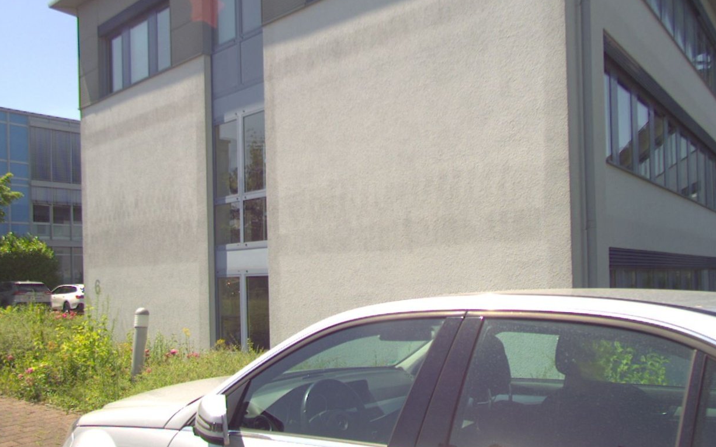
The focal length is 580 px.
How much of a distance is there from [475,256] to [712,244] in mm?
10400

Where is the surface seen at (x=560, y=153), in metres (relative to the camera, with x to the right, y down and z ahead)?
(2.59, -0.86, 7.68)

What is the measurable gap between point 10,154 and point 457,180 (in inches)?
1355

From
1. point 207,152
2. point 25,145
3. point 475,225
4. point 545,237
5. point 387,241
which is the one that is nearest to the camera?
point 545,237

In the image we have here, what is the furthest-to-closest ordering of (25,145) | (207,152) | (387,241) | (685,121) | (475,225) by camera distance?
(25,145) → (685,121) → (207,152) → (387,241) → (475,225)

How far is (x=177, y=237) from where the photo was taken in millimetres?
12949

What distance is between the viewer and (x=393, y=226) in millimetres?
9252

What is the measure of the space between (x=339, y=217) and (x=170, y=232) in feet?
16.6

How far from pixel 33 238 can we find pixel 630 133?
114 ft

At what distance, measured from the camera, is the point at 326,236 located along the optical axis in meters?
10.1

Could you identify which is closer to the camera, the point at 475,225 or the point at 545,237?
the point at 545,237

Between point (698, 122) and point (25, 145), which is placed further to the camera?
point (25, 145)

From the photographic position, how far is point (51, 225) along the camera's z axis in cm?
3576

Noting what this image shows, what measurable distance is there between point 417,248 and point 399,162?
1363 mm

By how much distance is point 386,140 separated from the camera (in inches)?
371

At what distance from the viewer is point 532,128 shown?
7.95 meters

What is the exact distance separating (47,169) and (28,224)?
3565 millimetres

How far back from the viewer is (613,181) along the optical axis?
897cm

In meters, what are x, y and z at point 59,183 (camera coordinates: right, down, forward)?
(-18.95, -2.46, 36.42)

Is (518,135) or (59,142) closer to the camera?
(518,135)

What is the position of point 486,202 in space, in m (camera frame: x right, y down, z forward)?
(1.79, -0.27, 8.31)

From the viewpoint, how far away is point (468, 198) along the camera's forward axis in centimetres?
846

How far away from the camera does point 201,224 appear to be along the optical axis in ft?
40.8
